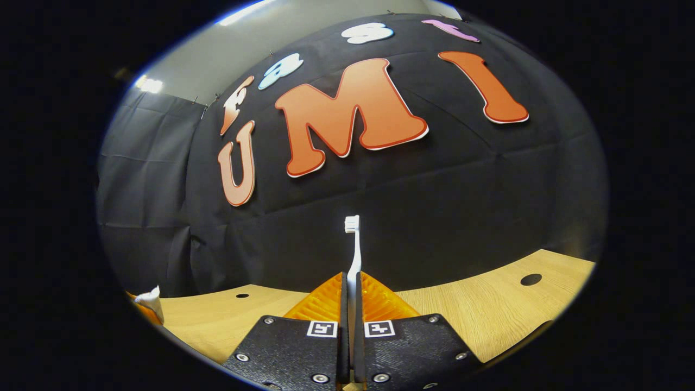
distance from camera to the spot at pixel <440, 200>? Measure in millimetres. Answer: 318 millimetres
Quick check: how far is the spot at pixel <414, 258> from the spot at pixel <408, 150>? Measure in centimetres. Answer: 26 centimetres
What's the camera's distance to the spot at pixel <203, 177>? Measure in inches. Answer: 25 inches
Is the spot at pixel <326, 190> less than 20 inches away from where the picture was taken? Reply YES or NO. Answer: YES
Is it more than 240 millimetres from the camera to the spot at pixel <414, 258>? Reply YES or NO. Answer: YES
